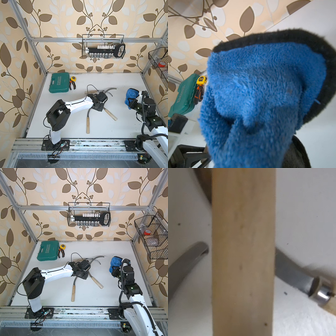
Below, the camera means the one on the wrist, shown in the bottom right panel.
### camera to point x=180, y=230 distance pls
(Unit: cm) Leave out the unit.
14.4

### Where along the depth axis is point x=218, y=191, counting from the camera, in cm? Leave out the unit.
7.2

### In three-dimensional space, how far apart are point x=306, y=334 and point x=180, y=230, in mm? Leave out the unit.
115

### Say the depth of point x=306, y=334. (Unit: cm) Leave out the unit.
15.4

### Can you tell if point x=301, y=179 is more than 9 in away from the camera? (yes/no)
no

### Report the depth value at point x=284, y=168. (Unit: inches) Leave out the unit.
5.9

